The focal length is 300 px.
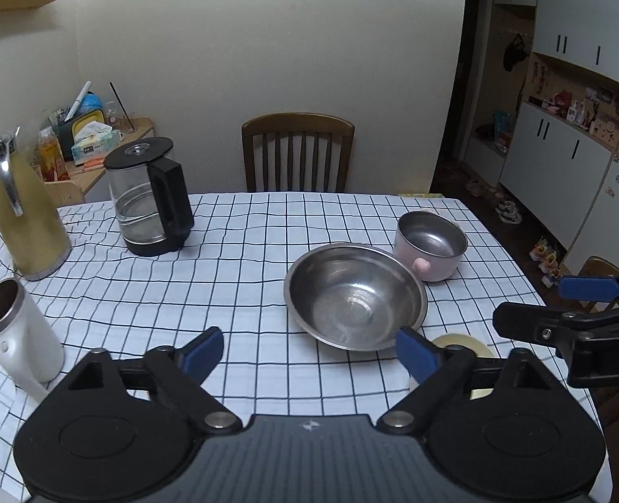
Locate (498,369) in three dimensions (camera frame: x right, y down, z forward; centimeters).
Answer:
(6.3, 3.9, 8.1)

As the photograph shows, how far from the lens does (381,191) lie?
141.2 cm

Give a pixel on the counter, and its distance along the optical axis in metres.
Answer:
(252,215), 0.596 metres

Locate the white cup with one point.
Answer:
(18, 332)

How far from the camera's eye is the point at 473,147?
2636 millimetres

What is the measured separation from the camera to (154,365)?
7.9 centimetres

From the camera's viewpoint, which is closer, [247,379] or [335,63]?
[247,379]

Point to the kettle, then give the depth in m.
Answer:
(151,198), 0.434 m

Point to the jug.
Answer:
(26, 215)

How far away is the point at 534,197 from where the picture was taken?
1.88 meters

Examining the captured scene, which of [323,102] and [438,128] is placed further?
[438,128]

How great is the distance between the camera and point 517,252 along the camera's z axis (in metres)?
1.80

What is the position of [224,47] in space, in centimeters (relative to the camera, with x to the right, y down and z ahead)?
(-32.2, -77.5, 92.9)

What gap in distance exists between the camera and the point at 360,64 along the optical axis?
1.02 meters

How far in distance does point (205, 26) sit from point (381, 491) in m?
1.28

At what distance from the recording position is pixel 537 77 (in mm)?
1647

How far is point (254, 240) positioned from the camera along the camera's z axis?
53.7cm

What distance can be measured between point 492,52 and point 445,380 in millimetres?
3286

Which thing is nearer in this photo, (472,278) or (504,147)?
(472,278)

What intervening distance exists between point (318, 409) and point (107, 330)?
1.036 ft

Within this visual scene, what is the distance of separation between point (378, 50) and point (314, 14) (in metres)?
0.29
